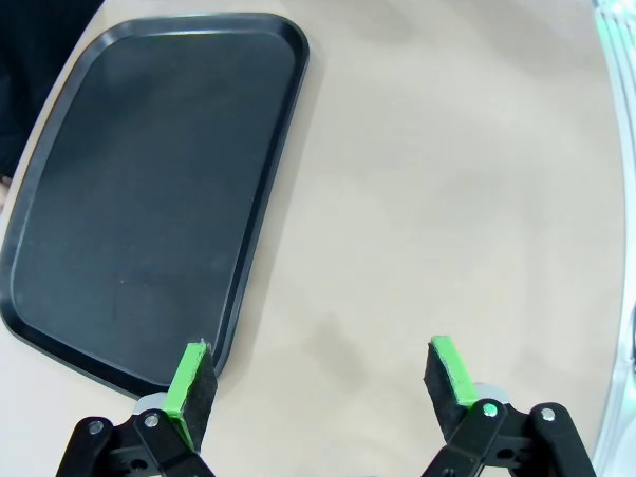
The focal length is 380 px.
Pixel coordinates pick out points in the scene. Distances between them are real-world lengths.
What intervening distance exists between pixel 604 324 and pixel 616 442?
106 millimetres

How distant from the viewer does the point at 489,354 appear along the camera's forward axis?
0.245m

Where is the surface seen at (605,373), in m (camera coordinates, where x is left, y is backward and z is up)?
(-0.228, -0.228, -0.106)

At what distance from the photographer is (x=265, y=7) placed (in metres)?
0.336

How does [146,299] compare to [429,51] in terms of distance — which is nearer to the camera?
[146,299]

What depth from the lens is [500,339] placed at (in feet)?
0.807

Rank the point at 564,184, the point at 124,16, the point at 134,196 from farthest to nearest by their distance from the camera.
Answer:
the point at 124,16
the point at 134,196
the point at 564,184

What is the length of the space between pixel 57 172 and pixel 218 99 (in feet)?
0.590

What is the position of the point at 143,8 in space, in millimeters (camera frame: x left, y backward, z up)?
(205, -360, 271)

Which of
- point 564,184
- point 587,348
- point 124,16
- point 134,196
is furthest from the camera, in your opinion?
point 124,16

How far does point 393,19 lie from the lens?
31.7cm

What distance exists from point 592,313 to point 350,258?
198 mm

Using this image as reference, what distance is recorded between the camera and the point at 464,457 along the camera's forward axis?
76mm

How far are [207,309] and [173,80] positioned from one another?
214 mm

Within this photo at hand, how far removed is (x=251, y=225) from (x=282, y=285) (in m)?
0.049

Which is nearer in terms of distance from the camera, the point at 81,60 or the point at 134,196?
the point at 134,196

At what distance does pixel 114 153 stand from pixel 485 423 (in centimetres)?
34.5

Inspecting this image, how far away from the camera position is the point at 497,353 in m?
0.244

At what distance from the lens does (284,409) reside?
250mm

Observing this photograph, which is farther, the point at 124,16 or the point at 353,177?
the point at 124,16

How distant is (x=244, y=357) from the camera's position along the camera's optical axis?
0.261 m

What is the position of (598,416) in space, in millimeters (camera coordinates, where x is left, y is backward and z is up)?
(-223, -221, -140)

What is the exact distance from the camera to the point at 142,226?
0.290 metres
